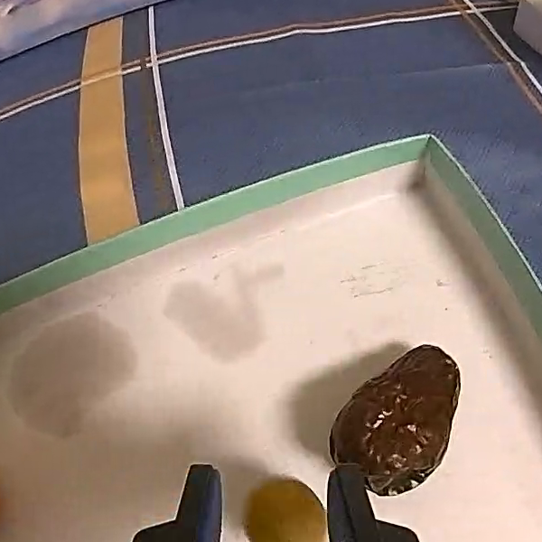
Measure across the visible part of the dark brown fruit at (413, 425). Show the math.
True size ≈ 3.3 cm
Edge pixels: (362, 385), (444, 450)
Size in the image = √((444 - 362)² + (450 - 385)²) = 105 px
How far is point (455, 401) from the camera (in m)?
0.176
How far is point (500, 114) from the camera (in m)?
0.242
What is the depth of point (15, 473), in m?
0.201
